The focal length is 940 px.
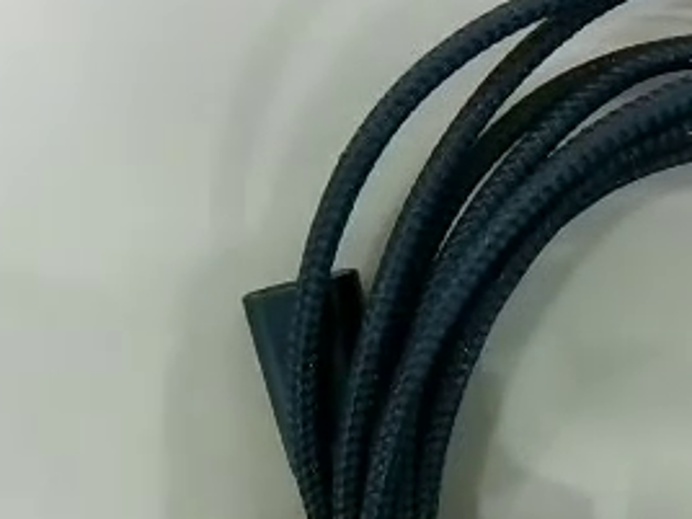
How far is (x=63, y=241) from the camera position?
0.143 m

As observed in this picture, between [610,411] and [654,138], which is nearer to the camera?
[654,138]

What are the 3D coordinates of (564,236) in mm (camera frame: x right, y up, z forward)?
(35, 4, 145)

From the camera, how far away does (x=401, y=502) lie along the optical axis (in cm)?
12.9

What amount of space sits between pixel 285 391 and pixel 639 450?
61 millimetres

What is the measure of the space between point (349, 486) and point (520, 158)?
2.05 inches

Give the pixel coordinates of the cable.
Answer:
[437,305]

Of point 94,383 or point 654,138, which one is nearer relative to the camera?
point 654,138

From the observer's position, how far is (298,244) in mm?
144

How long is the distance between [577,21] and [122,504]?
0.342 ft

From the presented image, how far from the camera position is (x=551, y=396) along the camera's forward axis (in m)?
0.148

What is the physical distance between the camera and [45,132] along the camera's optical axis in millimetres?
141

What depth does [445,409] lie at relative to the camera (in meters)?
0.129

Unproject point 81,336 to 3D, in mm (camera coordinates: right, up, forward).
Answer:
(-43, -12, 145)

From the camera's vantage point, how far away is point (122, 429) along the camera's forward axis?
146mm

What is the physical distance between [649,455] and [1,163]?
0.386ft

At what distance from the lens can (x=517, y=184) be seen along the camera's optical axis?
12.6cm
